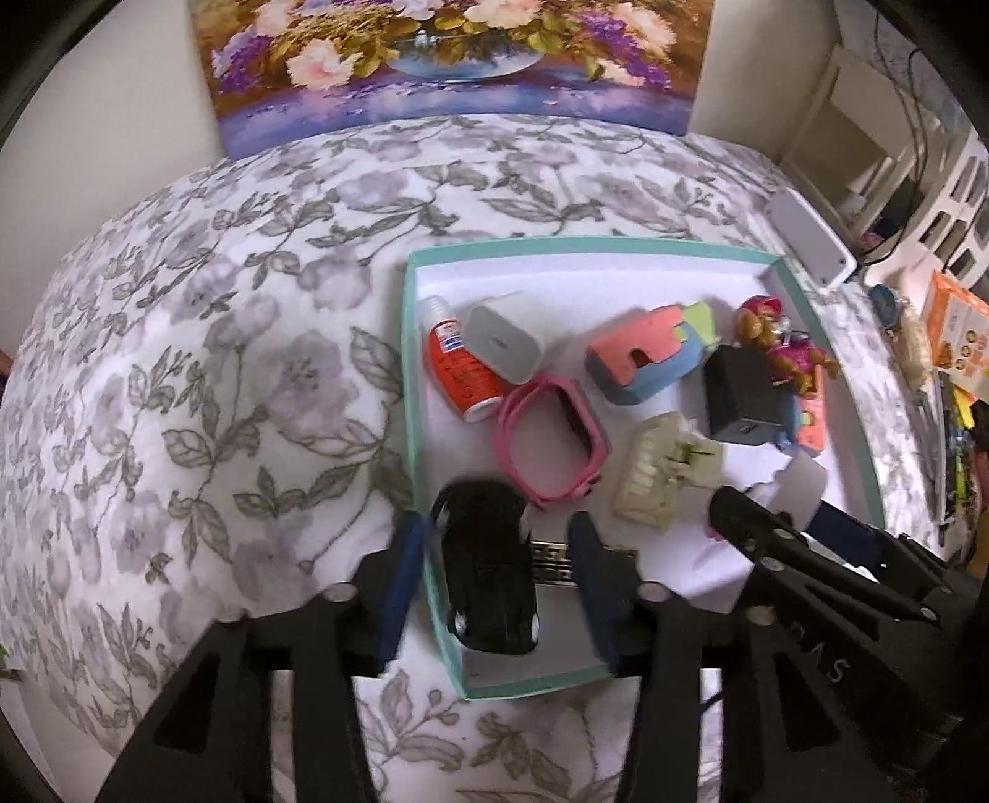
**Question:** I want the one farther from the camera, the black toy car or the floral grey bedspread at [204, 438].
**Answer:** floral grey bedspread

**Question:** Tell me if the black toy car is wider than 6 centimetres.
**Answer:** no

